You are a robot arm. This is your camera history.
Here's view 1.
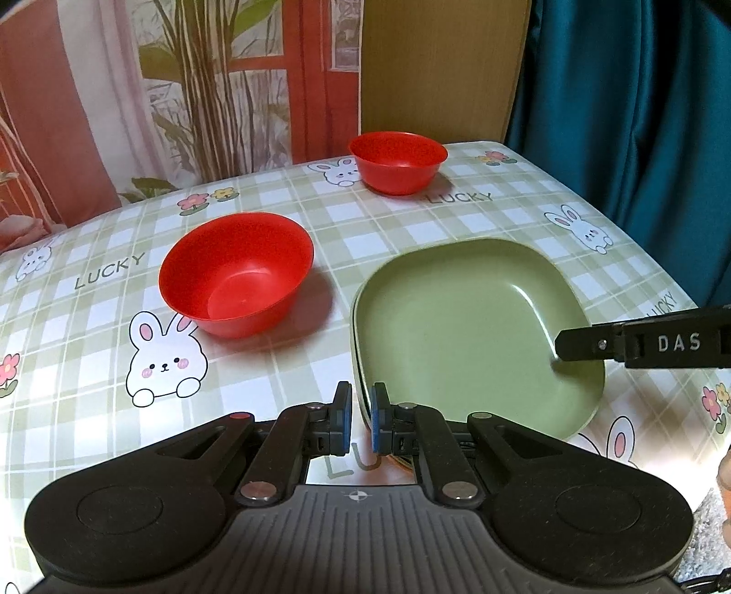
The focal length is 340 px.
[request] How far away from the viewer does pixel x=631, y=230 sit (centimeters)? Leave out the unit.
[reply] 42.0
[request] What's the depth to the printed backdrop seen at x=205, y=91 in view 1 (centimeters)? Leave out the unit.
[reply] 35.1
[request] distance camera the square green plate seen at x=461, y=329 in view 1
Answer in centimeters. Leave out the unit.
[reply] 20.3
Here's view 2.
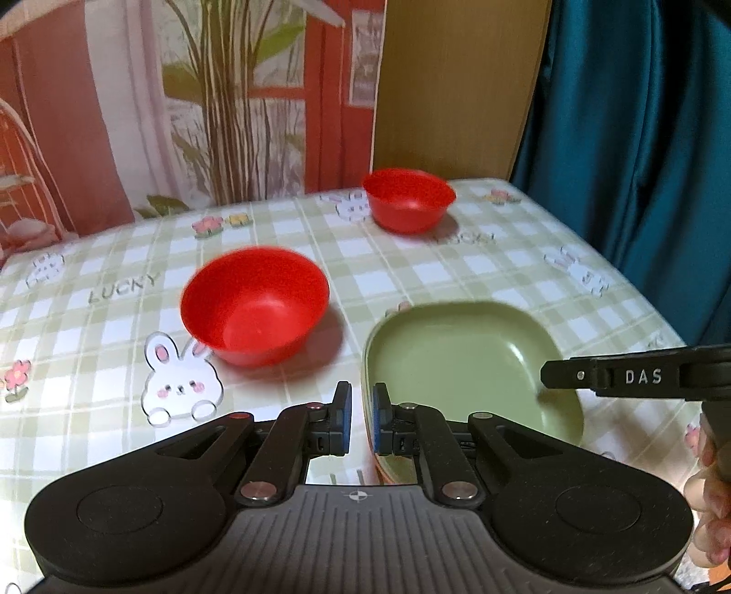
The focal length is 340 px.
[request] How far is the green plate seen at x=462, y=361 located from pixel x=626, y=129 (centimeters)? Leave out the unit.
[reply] 54.8
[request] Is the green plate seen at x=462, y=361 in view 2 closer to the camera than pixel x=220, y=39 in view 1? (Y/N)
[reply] Y
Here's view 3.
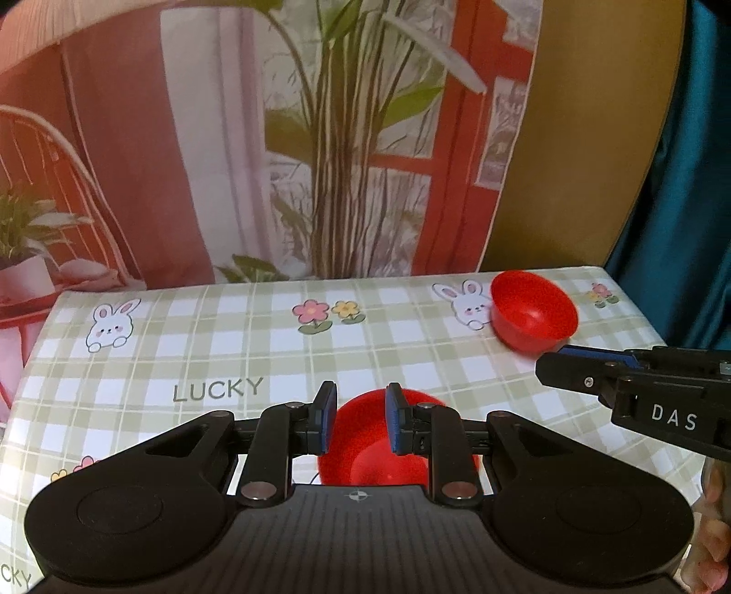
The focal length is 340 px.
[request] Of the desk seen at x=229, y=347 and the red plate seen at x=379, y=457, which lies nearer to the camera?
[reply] red plate
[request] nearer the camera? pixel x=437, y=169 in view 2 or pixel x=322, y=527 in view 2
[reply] pixel x=322, y=527 in view 2
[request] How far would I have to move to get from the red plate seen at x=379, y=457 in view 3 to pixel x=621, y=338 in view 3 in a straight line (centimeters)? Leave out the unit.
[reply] 39.4
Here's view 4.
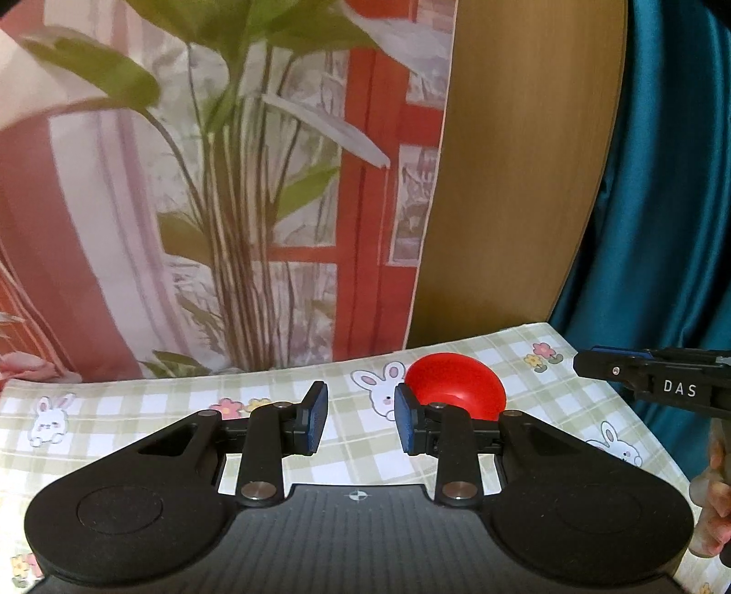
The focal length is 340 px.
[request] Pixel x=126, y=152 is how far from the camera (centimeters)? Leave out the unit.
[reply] 23.1
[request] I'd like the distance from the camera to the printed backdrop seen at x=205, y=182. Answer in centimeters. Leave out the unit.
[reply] 28.1
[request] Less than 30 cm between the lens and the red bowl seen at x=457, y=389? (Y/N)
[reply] N
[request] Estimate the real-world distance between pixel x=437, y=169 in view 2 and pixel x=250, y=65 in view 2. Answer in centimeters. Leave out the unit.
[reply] 36.7
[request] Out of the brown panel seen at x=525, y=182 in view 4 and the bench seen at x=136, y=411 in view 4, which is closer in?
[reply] bench
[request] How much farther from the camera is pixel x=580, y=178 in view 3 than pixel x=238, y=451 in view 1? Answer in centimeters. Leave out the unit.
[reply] 34.1
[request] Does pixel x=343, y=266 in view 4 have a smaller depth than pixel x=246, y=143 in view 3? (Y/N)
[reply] N
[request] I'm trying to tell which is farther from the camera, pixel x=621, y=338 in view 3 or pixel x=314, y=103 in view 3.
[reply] pixel x=621, y=338 in view 3
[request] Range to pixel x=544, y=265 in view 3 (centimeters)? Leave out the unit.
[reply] 53.3
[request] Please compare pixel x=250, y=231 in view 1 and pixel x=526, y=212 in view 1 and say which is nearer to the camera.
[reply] pixel x=250, y=231 in view 1
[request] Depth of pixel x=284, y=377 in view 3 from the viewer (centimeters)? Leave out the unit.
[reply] 32.5
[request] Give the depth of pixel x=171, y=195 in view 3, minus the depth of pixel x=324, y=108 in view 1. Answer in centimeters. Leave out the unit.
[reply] -9.5
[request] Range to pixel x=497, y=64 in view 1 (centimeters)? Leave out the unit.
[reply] 44.5
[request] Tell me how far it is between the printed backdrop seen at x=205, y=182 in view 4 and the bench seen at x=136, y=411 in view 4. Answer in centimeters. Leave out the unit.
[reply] 27.9
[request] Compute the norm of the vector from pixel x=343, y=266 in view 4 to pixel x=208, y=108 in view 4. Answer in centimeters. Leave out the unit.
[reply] 22.8
